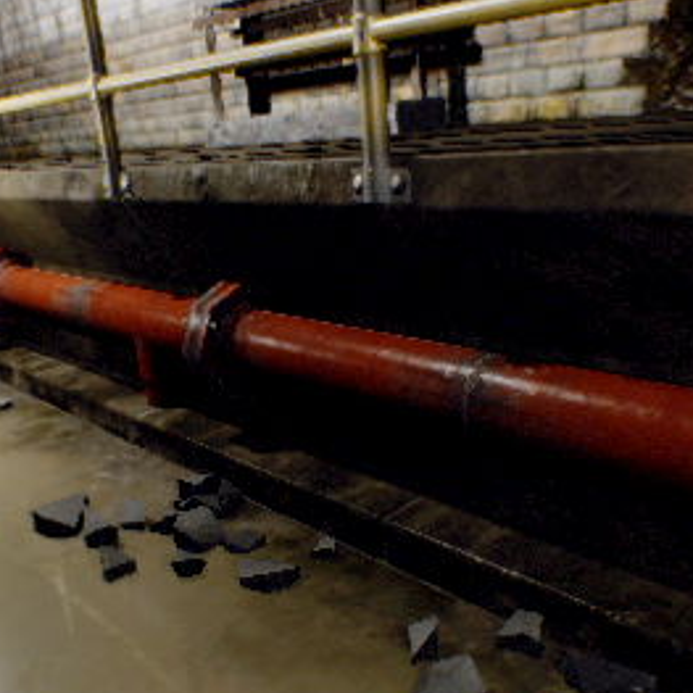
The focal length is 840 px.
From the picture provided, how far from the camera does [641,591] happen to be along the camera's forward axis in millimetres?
1703

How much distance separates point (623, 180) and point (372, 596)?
1.08 meters

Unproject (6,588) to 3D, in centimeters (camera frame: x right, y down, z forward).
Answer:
(-89, 64, 212)

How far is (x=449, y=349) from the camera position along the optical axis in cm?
202

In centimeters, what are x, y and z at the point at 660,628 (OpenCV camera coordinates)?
(58, 53, 159)

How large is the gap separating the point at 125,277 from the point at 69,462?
0.87m

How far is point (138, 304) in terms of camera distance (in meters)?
3.00

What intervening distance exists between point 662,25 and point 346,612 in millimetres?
2106

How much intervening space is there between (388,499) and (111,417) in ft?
4.62

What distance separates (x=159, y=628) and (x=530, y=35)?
244 centimetres

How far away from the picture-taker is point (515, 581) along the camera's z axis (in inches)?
71.2

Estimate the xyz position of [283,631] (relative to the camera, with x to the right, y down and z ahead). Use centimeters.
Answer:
(-15, 65, 186)

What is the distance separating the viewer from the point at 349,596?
1.98 metres

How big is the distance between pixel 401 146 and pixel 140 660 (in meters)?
1.47

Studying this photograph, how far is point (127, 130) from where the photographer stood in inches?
215

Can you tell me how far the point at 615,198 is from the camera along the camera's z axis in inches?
60.1

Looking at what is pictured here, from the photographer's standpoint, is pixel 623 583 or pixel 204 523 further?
pixel 204 523

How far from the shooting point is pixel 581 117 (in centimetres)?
309

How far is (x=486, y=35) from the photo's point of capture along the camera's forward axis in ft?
10.8
